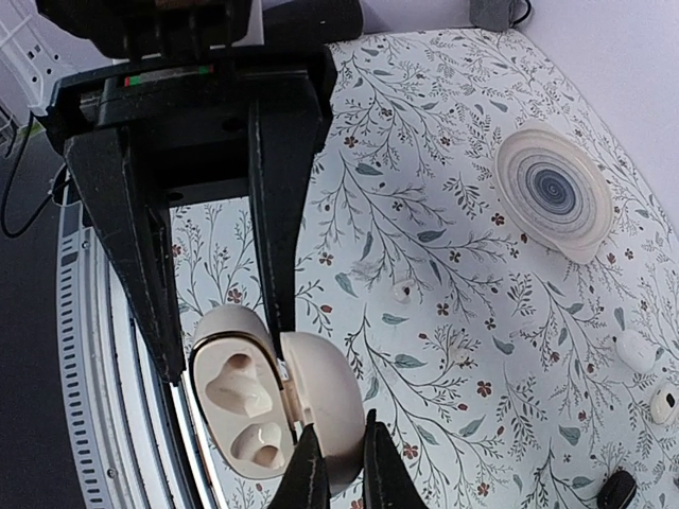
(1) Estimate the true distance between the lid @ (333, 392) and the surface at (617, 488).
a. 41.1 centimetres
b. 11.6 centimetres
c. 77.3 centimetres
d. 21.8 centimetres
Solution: a
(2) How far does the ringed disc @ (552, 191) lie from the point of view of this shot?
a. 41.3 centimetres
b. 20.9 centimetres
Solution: a
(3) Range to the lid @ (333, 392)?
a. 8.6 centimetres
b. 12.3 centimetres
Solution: a
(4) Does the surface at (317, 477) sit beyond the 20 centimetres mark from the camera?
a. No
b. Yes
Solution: a
